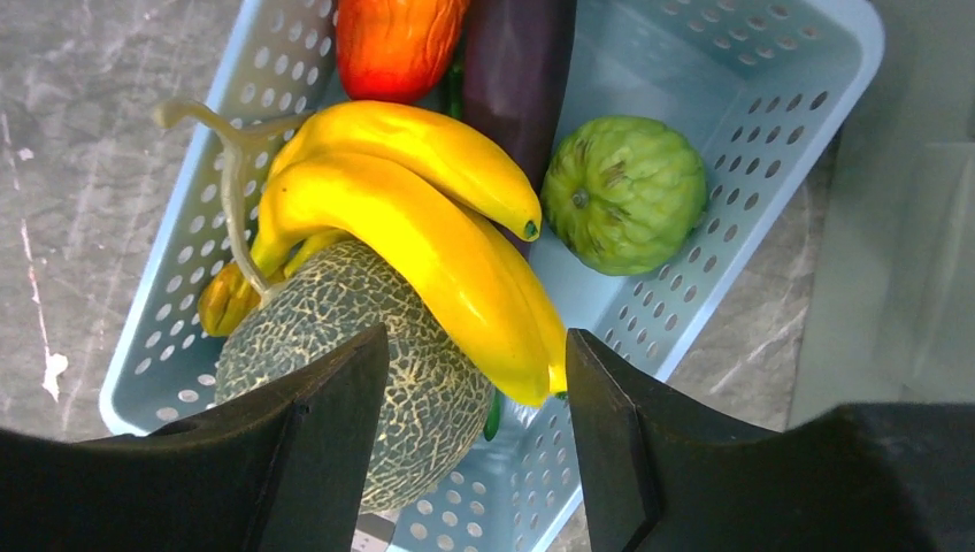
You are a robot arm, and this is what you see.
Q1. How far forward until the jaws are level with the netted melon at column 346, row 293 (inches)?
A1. That'd be 1.2 inches.

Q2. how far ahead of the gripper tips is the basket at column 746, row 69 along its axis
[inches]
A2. That'd be 5.8 inches.

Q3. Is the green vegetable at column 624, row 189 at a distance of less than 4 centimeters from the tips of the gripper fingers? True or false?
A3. false

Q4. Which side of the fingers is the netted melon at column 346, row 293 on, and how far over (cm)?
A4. Close to 5.0 centimeters to the left.

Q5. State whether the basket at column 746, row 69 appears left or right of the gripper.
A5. Right for the basket at column 746, row 69.

